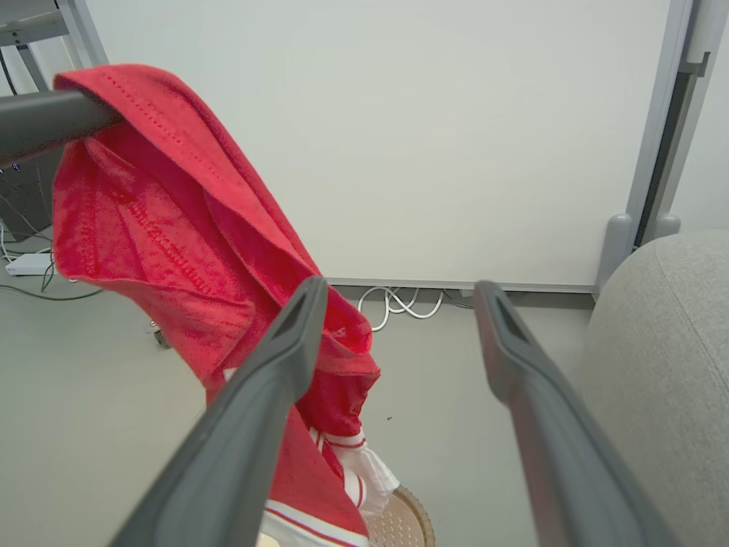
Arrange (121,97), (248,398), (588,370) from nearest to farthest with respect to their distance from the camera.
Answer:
(248,398) → (121,97) → (588,370)

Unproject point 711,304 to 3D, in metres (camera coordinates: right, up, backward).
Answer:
(0.291, -0.026, -0.275)

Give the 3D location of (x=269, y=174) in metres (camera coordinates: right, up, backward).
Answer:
(-0.193, 0.202, -0.772)

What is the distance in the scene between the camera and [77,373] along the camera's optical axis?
863mm

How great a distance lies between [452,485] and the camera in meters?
0.522

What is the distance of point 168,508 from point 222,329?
116 millimetres

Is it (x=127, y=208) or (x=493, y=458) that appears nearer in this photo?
(x=127, y=208)

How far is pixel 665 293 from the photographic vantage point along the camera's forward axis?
317 mm

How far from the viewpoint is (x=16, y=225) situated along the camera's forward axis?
1452mm

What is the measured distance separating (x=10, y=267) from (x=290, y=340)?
1699 mm

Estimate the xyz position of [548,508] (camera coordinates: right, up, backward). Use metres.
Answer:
(0.029, -0.037, -0.055)

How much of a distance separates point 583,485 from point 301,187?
76.3 cm

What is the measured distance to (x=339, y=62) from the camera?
0.613 m

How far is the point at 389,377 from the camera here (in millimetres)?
707

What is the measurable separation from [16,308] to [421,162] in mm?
1264

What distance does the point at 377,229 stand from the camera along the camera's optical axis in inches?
30.53

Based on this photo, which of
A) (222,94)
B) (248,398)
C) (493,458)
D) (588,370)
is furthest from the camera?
(222,94)

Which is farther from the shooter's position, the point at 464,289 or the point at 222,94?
the point at 464,289

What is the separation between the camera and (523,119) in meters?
0.581

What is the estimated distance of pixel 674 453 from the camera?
234 millimetres

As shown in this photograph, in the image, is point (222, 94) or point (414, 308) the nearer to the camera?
point (222, 94)

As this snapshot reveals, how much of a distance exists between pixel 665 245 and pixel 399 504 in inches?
16.01

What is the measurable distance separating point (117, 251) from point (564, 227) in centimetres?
69.8
